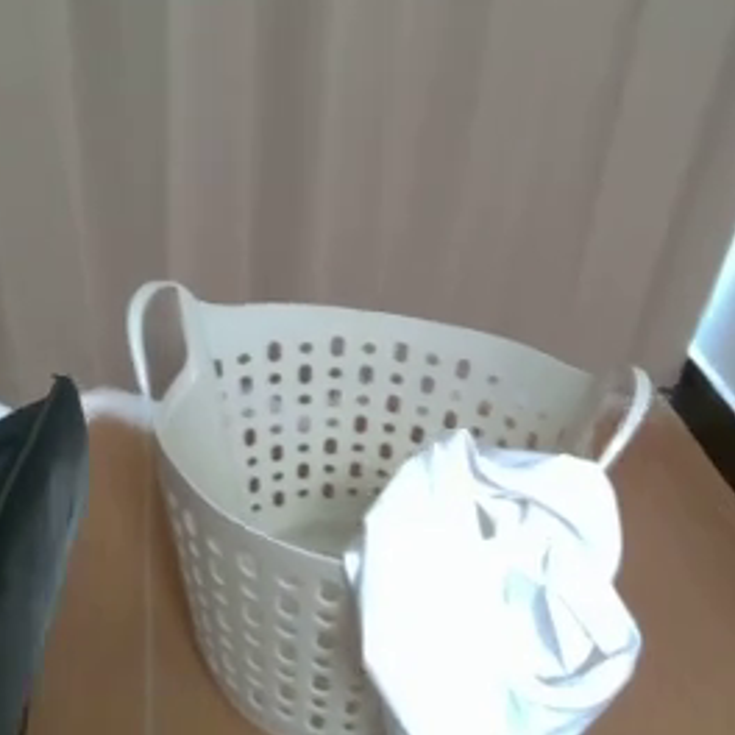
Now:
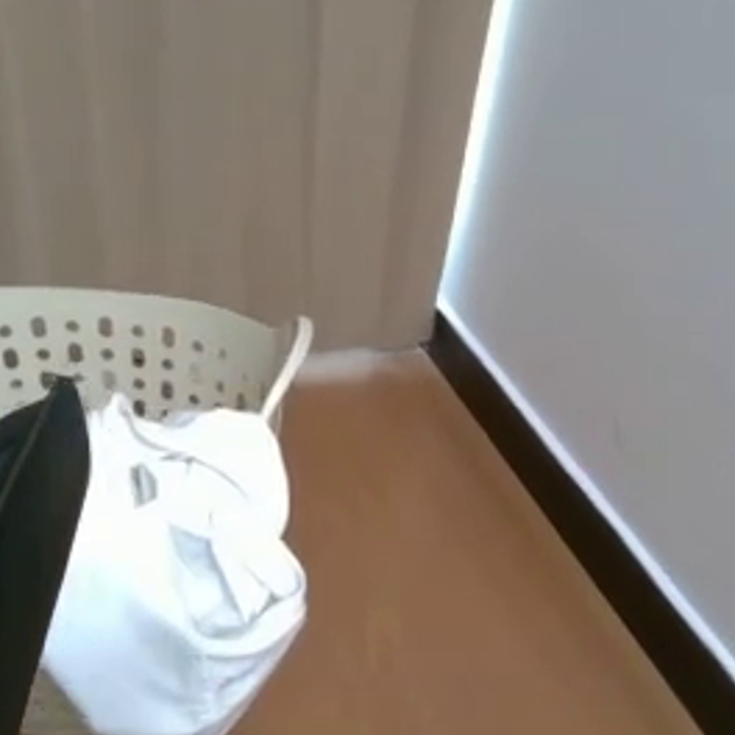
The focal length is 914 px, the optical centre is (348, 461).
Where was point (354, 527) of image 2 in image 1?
hidden
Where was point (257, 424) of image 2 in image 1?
[596, 472]
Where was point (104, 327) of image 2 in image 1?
[399, 352]
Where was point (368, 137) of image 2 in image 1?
[654, 182]
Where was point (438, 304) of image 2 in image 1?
[688, 353]
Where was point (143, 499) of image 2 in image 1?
[484, 536]
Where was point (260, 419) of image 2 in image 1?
[598, 467]
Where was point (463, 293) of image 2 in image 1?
[719, 345]
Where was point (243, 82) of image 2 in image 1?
[543, 118]
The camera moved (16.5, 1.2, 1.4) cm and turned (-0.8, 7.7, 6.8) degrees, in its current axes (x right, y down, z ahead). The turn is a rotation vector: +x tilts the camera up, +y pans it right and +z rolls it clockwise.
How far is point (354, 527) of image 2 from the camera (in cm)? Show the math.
Same point in image 1: hidden, so can't triangulate
Depth by eye ≈ 113.9 cm
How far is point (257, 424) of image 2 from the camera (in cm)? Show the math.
Same point in image 1: (596, 472)
Lens distortion: small
Without the rotation = (596, 472) rotated by (0.8, -7.7, -6.8) degrees = (467, 438)
Shift in x = 467 - 257 = 210 px
Pixels from centre = 467 - 348 = 119 px
Depth = (focal length × move right - pixels from centre × move ahead) / shift = (914 × 16.5 - 119 × 1.4) / 210 = (15081 - 166.6) / 210 = 14914.4 / 210 = 71.0 cm
